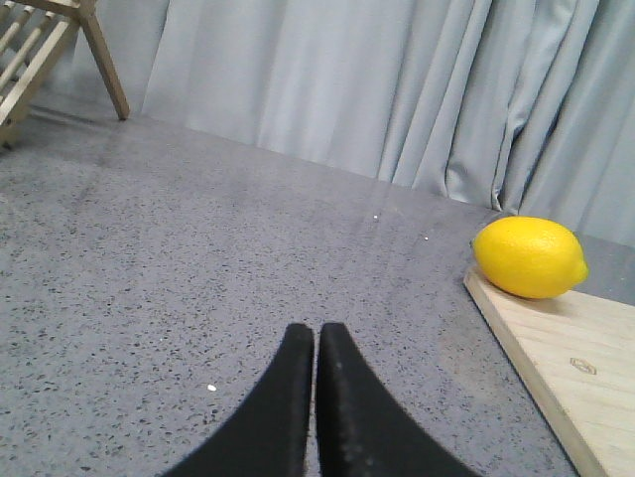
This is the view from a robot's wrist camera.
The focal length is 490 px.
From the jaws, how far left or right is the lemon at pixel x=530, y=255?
It comes to 6.6in right.

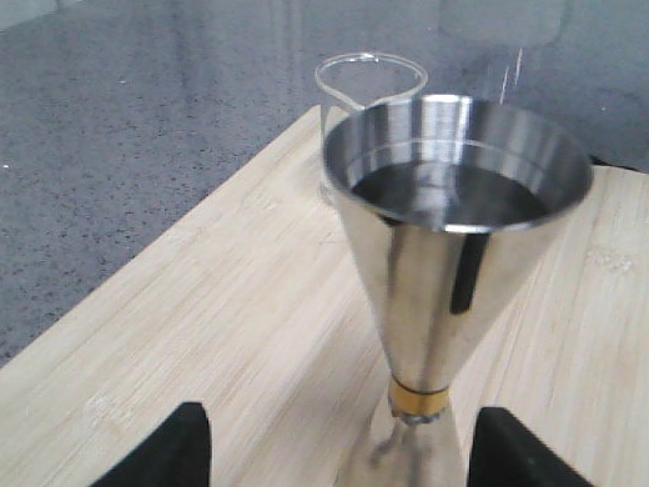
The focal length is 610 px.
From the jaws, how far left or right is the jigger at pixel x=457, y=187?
It comes to 1.0in right.

